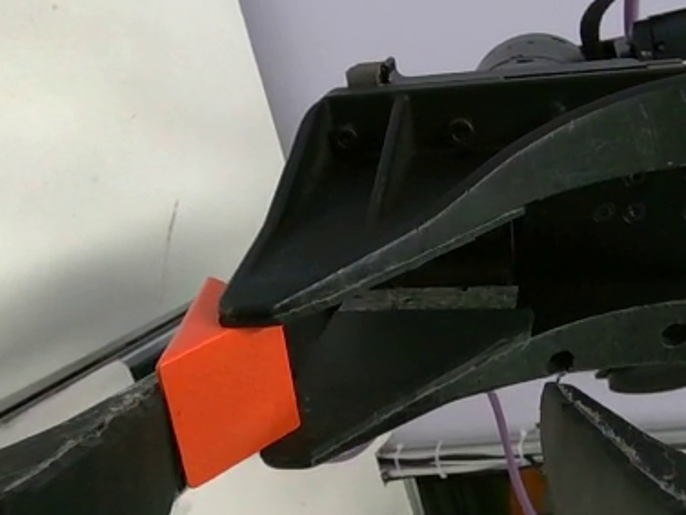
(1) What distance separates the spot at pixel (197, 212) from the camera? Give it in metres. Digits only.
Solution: 0.667
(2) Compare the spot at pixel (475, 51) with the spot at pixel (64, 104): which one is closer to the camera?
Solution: spot at pixel (64, 104)
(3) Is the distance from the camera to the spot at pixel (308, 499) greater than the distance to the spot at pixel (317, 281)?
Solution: yes
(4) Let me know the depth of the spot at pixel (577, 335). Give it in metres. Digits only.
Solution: 0.178
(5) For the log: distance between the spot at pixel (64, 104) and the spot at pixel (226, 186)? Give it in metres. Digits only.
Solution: 0.196
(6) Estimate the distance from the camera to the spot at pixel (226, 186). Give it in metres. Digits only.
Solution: 0.717
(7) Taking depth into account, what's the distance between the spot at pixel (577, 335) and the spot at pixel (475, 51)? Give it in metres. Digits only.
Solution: 0.637
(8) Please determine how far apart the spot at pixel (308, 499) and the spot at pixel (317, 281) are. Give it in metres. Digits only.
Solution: 0.657
